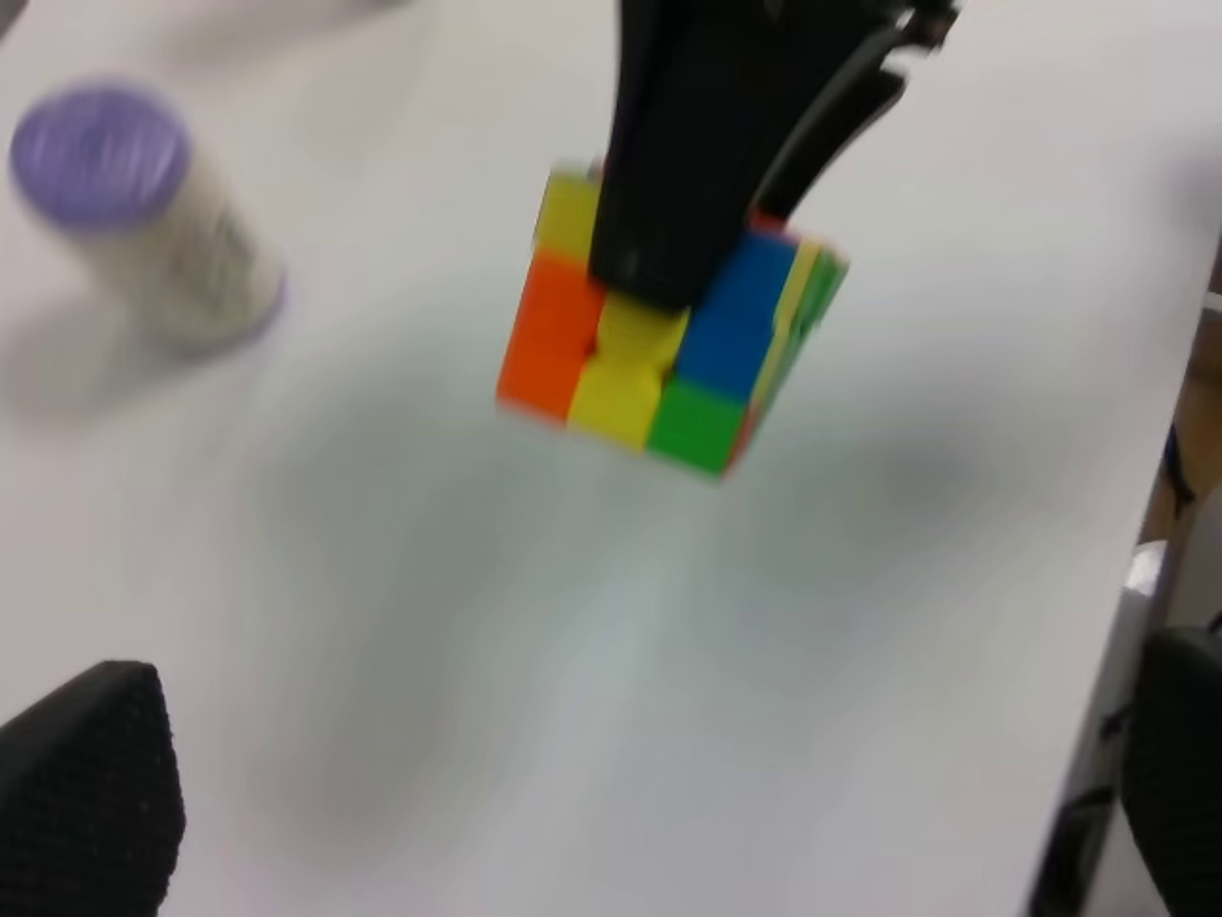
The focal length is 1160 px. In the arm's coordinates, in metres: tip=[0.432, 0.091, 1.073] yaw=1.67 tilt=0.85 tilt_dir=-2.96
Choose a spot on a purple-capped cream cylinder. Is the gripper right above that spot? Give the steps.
Purple-capped cream cylinder: at (144, 213)
Spot straight below the gripper: below the picture
Offset right in the picture: about -0.180 m
Offset up in the picture: about 0.228 m
Picture right, in the arm's axes = (cos(yaw), sin(yaw)) = (cos(1.67), sin(1.67)) = (-0.099, 0.995)
Picture up, in the arm's axes = (-sin(yaw), cos(yaw)) = (-0.995, -0.099)
Move = offset right * picture right + offset up * picture up = -0.180 * (-0.099, 0.995) + 0.228 * (-0.995, -0.099) = (-0.209, -0.202) m
Target = tip + move = (0.432, 0.091) + (-0.209, -0.202) = (0.223, -0.111) m
Distance to move = sqrt((-0.209)^2 + (-0.202)^2) = 0.291 m
Lined up (within 0.02 m)? 0.291 >= 0.02, so no
